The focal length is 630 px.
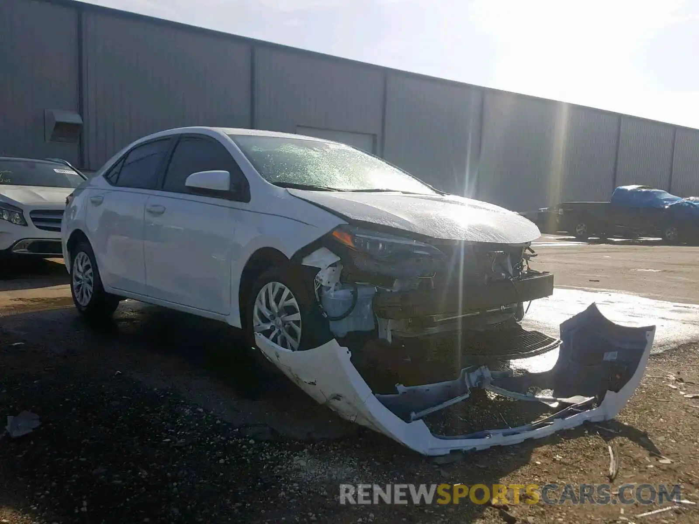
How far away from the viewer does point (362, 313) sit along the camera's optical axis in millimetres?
3342

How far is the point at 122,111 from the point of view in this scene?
1873 cm

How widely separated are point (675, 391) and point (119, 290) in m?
4.09

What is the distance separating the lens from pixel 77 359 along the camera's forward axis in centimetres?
429

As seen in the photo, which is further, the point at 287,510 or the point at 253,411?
the point at 253,411

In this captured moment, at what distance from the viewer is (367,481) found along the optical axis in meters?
2.61

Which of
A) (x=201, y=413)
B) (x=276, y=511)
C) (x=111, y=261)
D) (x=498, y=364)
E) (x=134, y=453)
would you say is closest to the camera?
(x=276, y=511)

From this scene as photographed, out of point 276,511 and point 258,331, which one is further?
point 258,331

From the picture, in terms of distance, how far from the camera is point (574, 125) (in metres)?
33.1

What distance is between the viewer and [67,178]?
9.94 meters

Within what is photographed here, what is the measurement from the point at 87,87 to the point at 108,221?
14.9 metres

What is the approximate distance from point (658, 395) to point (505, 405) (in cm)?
100

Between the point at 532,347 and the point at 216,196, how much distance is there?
2.20 m

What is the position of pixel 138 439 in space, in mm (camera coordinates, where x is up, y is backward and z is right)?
(-833, -2969, -986)

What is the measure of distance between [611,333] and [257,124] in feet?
62.3

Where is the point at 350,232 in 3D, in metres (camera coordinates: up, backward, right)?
(0.15, -3.27, 0.01)

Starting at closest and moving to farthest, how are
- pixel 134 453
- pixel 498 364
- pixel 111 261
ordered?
pixel 134 453 → pixel 498 364 → pixel 111 261

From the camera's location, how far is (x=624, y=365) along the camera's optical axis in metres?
3.51

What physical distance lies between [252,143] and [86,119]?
15741 millimetres

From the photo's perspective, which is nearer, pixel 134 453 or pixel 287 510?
pixel 287 510

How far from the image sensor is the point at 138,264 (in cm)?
484

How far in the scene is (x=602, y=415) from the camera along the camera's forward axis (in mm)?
3299

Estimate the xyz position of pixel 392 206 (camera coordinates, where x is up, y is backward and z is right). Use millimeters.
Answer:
(319, -3662, 251)
